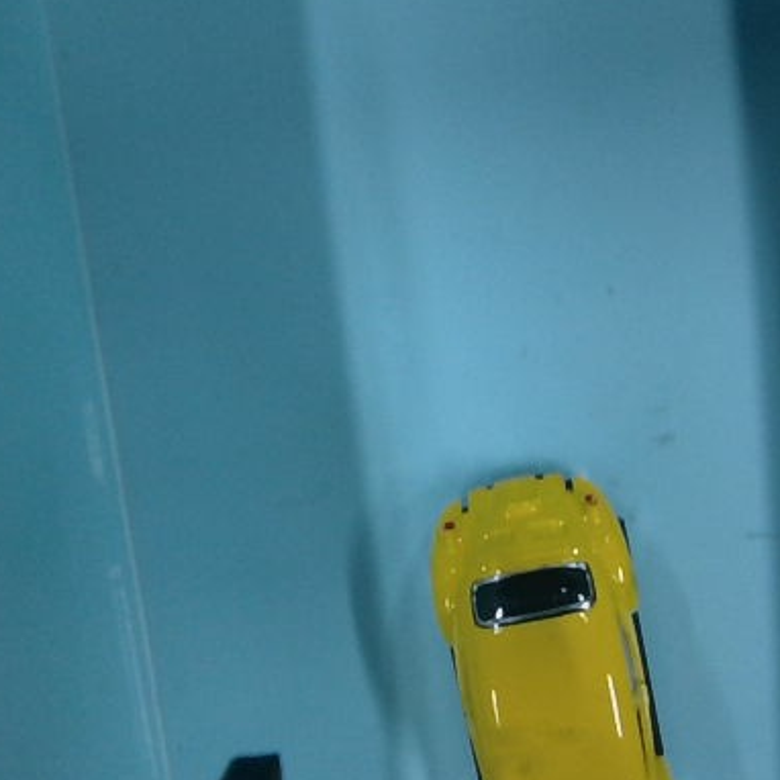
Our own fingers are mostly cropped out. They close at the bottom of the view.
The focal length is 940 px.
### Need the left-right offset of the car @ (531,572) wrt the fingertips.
left by 5 mm

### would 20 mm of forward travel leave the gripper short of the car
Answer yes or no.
yes

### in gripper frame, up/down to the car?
up by 23 mm

